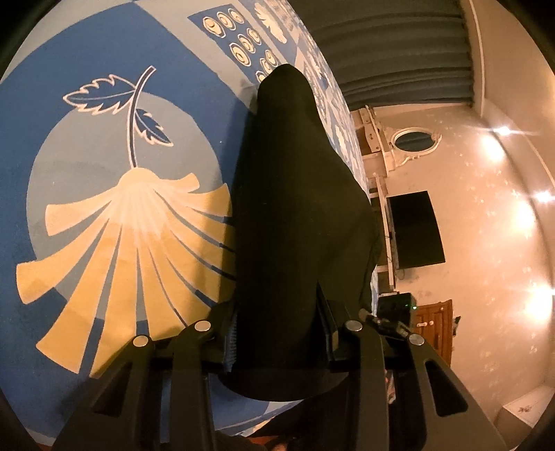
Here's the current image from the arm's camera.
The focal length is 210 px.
pixel (443, 296) distance to camera ... 61.6 inches
the blue patterned bedspread at (104, 145) distance from the wooden door at (434, 322) ... 74.5 inches
camera-to-pixel (387, 196) distance ... 90.0 inches
est. distance pixel (126, 237) to the dark TV at (413, 232) ... 87.2 inches
distance the black pants at (294, 215) to pixel (387, 196) ... 101.6 inches
camera range to pixel (378, 172) ... 93.5 inches
